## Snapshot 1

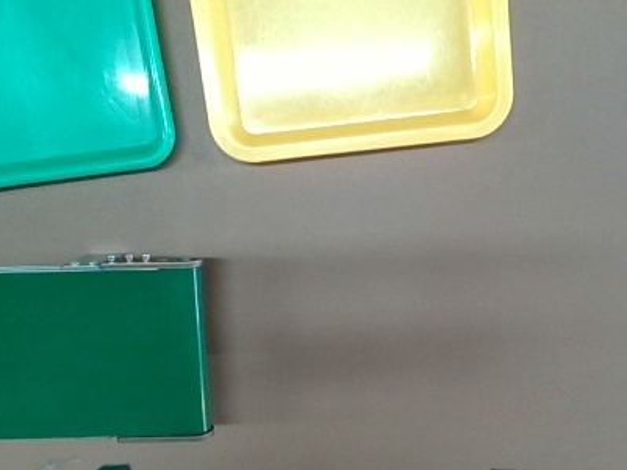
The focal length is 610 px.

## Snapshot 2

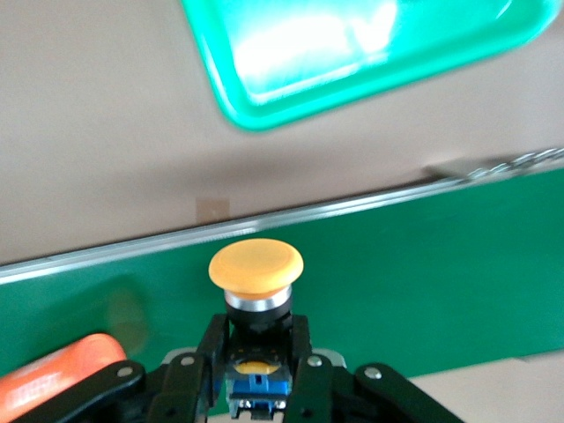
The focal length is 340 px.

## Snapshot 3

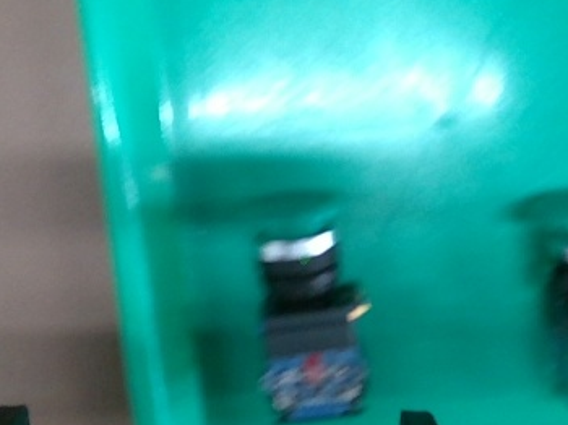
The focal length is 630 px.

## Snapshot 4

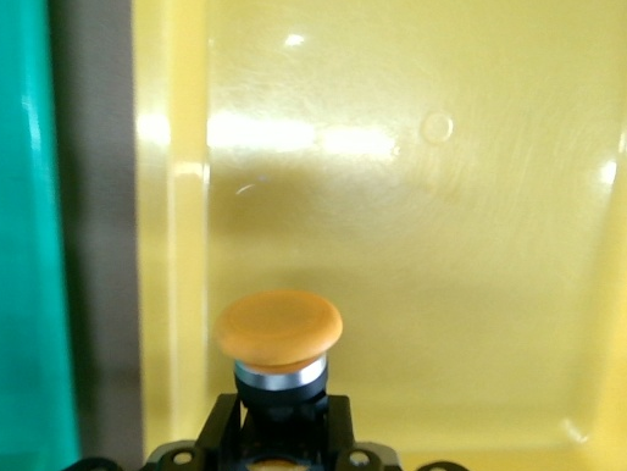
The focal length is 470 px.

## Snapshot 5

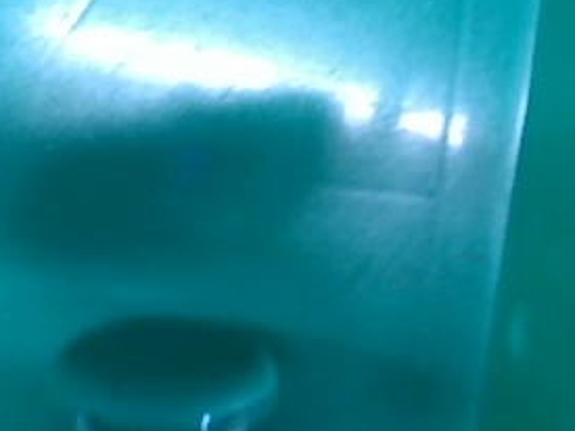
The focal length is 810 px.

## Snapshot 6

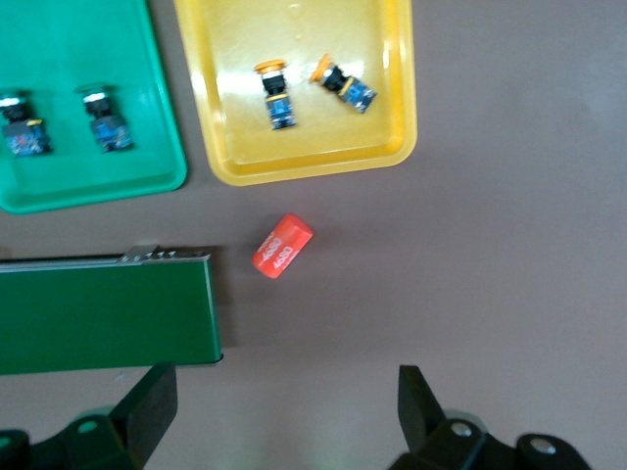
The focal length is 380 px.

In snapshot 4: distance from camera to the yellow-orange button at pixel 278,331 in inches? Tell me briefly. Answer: 5.6 inches, roughly.
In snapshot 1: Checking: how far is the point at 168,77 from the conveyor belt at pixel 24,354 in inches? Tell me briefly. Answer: Close to 10.6 inches.
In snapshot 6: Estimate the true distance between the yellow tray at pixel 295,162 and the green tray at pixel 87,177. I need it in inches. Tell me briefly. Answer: 10.9 inches
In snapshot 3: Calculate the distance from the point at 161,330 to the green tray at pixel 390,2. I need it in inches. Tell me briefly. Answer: approx 5.9 inches
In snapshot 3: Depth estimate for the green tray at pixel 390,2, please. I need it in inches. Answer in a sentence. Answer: It's about 9.3 inches away.
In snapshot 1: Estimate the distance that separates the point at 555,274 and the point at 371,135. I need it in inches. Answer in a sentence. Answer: They're about 8.7 inches apart.
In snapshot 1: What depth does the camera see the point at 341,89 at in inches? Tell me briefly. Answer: Roughly 21.6 inches from the viewpoint.
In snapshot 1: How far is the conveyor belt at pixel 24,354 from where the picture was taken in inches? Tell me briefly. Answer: 20.6 inches.
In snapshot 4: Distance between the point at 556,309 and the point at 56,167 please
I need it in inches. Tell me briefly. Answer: Estimated: 9.9 inches.
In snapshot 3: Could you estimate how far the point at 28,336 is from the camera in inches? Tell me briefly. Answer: 9.8 inches, roughly.
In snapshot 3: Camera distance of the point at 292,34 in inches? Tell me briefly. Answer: Approximately 9.3 inches.
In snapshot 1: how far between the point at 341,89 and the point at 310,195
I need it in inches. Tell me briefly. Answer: roughly 3.9 inches
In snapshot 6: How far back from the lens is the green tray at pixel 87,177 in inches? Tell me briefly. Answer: Roughly 19.7 inches.
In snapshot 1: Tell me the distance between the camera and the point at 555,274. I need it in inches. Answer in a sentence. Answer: I'd estimate 22.2 inches.
